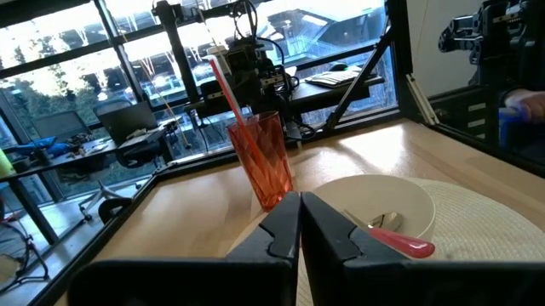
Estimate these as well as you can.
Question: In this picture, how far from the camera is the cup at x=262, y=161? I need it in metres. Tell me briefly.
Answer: Maybe 0.44 meters.

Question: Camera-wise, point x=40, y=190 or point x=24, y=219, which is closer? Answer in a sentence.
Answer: It looks like point x=24, y=219 is nearer.

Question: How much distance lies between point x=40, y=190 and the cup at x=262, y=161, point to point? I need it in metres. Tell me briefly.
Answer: Around 3.94 meters, point to point.

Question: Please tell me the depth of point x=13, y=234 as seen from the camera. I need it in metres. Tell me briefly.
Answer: 2.22 meters, roughly.

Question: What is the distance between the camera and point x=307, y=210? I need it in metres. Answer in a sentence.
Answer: It's 0.09 meters away.

